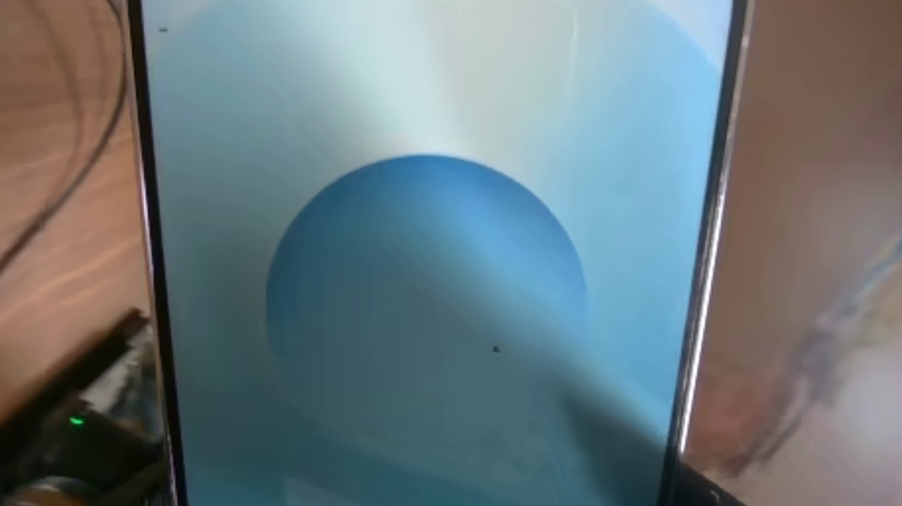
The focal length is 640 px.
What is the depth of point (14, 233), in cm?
33.6
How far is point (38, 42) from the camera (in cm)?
27.4
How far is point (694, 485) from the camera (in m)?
0.083
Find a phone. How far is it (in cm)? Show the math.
Pixel: (434, 87)
Edges: (150, 265), (707, 273)
Size in the image = sqrt((707 - 150)^2 + (273 - 265)^2) = 557 px
True size ≈ 6.8 cm
Distance from the camera = focal length * true size / size in the image = 640 * 6.8 / 557 = 7.8 cm
